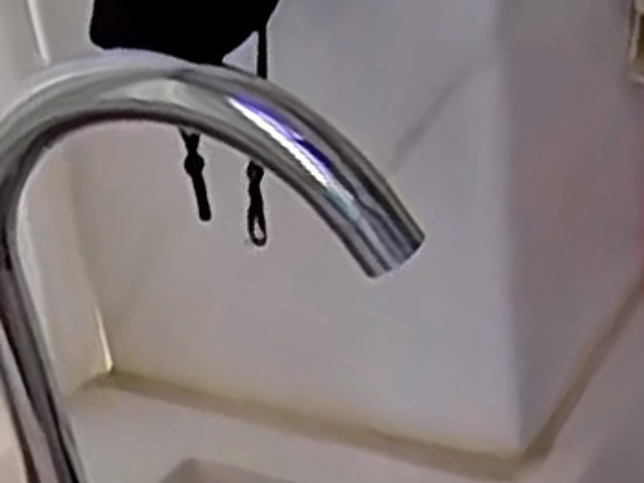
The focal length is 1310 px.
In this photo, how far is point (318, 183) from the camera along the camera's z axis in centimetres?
41.3

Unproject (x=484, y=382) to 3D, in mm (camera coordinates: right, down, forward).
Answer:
(86, 75, 695)

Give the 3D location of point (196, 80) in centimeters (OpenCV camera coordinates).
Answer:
(-3.9, -5.0, 41.5)

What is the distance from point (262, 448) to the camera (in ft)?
2.266

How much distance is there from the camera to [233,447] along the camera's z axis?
0.694 metres

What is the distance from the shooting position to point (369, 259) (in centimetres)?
41.9

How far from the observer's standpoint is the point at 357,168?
413mm

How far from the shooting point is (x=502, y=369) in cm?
67.8

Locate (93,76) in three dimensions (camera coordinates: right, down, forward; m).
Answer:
(-0.073, -0.053, 0.424)

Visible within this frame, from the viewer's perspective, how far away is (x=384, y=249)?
16.35 inches

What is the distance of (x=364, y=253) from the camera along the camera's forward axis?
16.46 inches

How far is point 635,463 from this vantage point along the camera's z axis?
0.770 m
